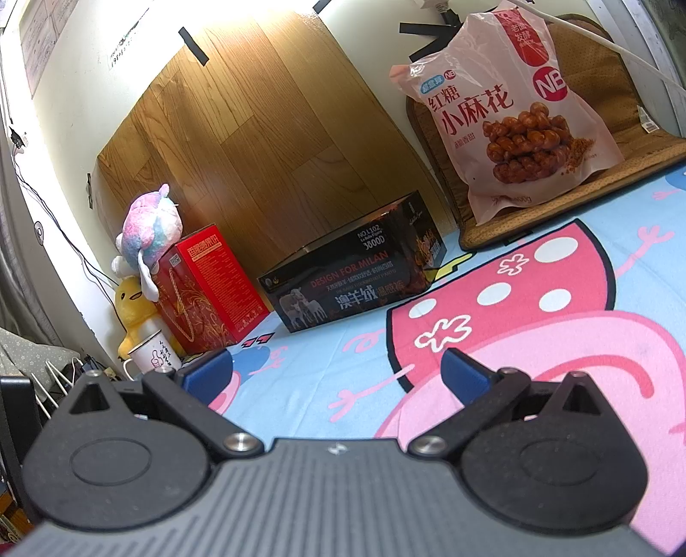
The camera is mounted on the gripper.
Can you see whether the surface at 287,417 or the wall at 274,10 is farther from the camera? The wall at 274,10.
In this picture, how far from the camera is the surface at 67,346 (centimetres)? 84.2 cm.
Tell me the distance from the camera to the surface at 219,182. In centimetres, please. 54.6 cm.
